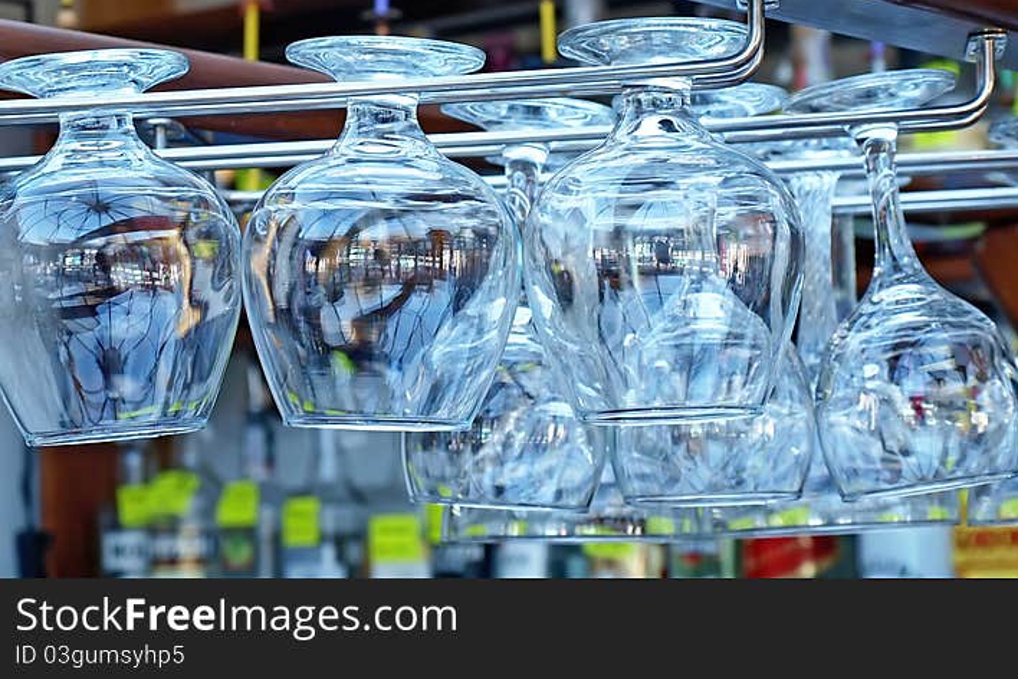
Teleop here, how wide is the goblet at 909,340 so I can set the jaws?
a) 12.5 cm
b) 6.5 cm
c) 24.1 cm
b

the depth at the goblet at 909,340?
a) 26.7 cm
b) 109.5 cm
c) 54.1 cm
b

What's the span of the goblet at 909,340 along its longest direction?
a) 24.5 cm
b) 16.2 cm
b

